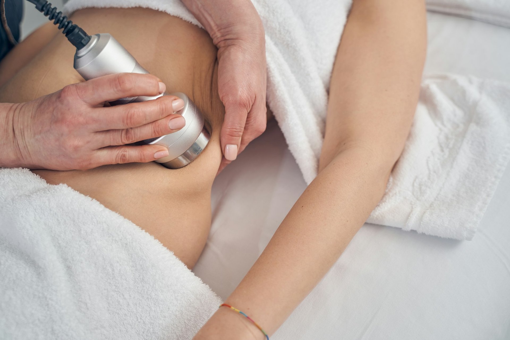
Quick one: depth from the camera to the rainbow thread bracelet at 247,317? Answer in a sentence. The rainbow thread bracelet at 247,317 lies at roughly 44.2 cm from the camera.
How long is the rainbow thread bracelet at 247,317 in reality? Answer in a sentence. The actual length of the rainbow thread bracelet at 247,317 is close to 5.6 cm.
